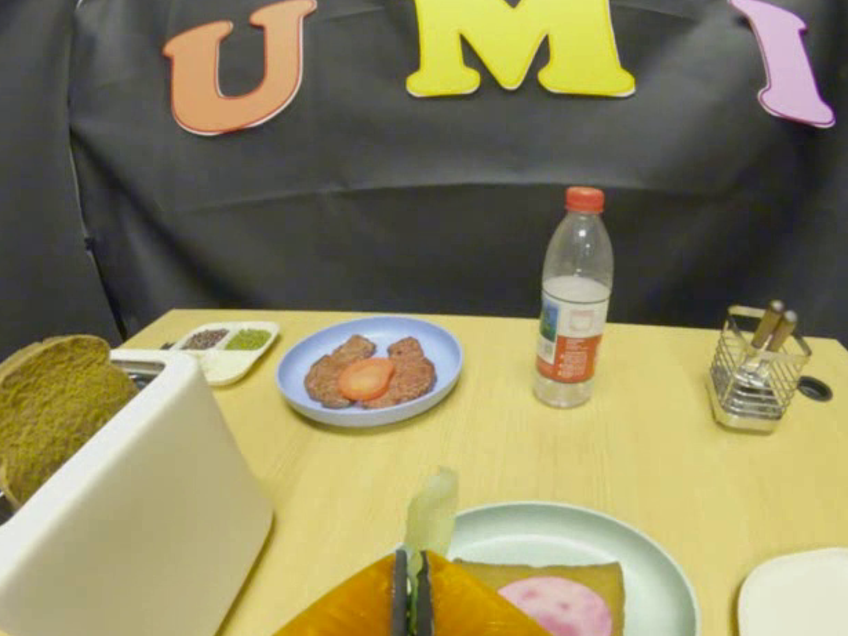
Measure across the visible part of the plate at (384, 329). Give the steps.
Physical span ~ 20.9 cm
Edges: (277, 371), (459, 371)
Span in pixels = 459 - 277 = 182 px
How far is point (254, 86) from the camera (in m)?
0.580
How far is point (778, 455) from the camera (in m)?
0.327
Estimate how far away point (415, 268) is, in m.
0.747
